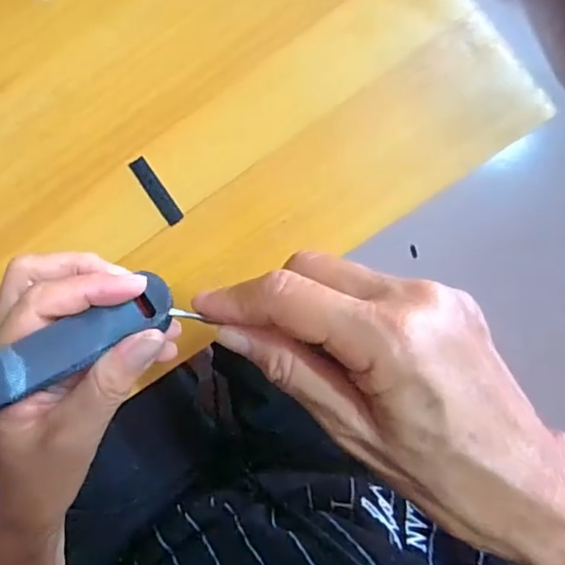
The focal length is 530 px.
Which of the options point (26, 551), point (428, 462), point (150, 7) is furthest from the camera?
point (150, 7)

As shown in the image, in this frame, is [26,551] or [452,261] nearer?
[26,551]

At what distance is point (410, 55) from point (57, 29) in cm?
21.6

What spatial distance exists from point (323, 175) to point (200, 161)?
0.074 metres

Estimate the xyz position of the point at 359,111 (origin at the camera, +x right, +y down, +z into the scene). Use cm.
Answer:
(4.1, -10.3, 32.3)

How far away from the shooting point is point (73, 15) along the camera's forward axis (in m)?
0.303

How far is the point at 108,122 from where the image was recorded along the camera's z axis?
0.311m

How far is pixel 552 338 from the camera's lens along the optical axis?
94.7 cm

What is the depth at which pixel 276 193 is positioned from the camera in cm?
32.1

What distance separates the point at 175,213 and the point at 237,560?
0.217 m

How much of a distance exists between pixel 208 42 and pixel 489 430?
253 millimetres

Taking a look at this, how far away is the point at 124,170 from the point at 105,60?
2.82 inches

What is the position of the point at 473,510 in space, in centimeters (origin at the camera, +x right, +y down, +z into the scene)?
(5.7, 7.2, 19.7)

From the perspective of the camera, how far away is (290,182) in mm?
322

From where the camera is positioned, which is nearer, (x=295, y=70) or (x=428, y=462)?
(x=428, y=462)

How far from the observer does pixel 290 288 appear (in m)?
0.195

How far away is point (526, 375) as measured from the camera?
0.985 m

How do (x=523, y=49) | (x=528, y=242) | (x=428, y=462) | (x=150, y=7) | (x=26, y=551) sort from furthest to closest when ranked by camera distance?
1. (x=528, y=242)
2. (x=523, y=49)
3. (x=150, y=7)
4. (x=26, y=551)
5. (x=428, y=462)

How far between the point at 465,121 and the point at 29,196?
26.5 centimetres

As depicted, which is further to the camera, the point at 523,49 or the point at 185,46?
the point at 523,49

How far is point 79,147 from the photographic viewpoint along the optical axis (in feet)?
1.018

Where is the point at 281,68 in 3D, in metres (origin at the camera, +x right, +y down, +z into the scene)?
(-0.004, -0.131, 0.319)

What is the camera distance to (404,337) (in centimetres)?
18.5
